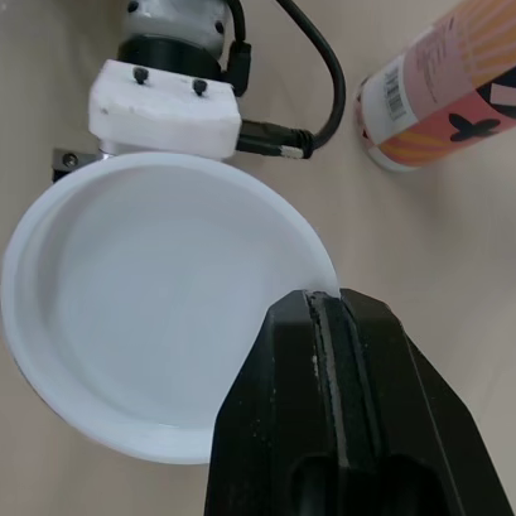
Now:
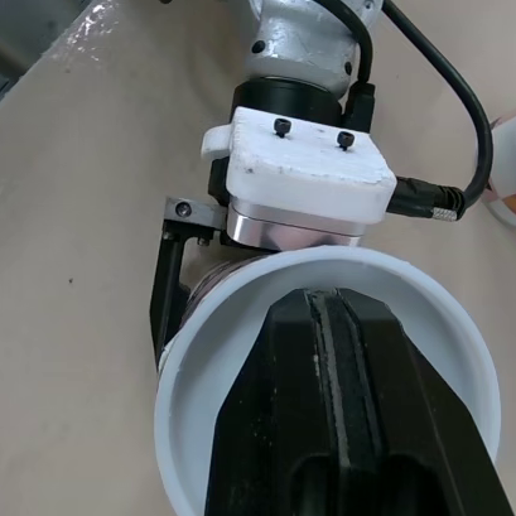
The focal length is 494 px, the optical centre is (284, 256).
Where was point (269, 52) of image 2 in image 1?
[142, 11]
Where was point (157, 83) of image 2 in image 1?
[43, 45]
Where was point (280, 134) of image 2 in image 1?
[140, 81]
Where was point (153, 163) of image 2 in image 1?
[45, 121]
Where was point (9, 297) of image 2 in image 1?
out of view
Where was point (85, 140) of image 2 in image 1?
out of view
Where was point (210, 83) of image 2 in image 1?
[96, 45]
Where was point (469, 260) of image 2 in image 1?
[351, 202]
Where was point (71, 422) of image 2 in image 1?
out of view
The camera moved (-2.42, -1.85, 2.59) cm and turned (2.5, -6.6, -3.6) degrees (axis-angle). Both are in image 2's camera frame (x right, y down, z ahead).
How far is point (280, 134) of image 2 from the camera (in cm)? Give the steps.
In image 1: (140, 81)
Lens distortion: small
With the camera's turn undone = (140, 81) rotated by (-2.5, 6.6, 3.6) degrees = (212, 102)
Shift in x = 212 - 280 = -68 px
Pixels from centre = 212 - 284 = -72 px
Depth = (focal length × move right - pixels from centre × move ahead) / shift = (494 × (-2.42) - (-72) × 2.59) / (-68) = (-1195.48 - (-186.48)) / (-68) = -1009 / (-68) = 14.8 cm
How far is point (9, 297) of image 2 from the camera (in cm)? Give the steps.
In image 1: out of view, so can't triangulate
Depth ≈ 20.7 cm
